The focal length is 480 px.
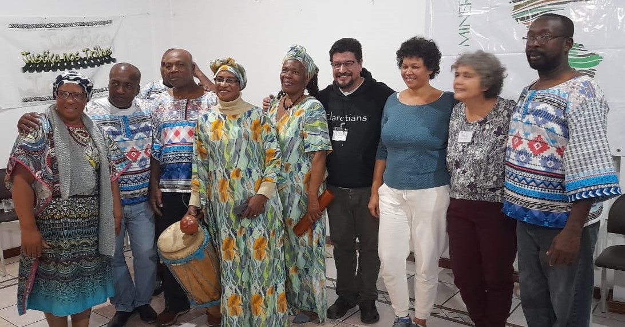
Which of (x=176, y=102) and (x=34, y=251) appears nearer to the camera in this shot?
(x=34, y=251)

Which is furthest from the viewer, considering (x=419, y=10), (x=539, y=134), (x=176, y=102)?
(x=419, y=10)

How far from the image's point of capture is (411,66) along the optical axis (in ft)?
8.31

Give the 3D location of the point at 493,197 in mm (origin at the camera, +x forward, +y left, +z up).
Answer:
(2277, -863, -161)

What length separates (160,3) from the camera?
5504 millimetres

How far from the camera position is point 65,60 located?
15.3ft

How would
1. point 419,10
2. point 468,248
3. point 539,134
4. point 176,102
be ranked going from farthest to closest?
point 419,10
point 176,102
point 468,248
point 539,134

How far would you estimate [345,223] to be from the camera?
2.95 m

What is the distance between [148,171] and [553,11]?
2.87 meters

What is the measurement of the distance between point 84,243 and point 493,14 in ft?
9.92

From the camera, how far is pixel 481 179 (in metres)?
2.29

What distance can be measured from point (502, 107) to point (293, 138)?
1121mm

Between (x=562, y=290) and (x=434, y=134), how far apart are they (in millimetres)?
939

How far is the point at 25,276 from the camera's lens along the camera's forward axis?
2342 millimetres

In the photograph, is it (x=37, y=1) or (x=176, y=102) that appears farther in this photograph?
(x=37, y=1)

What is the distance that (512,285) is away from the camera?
93.9 inches

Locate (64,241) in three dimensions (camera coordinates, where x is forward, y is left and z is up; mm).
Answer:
(2354, 1225, -384)

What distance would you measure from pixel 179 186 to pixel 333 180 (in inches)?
36.8

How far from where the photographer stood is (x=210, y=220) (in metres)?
2.73

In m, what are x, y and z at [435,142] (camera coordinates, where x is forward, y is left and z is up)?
(2.49, -0.64, 0.11)

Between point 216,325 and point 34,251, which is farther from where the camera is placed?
point 216,325

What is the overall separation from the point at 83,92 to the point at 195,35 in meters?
3.23

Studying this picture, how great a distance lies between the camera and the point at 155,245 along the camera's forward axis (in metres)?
3.05
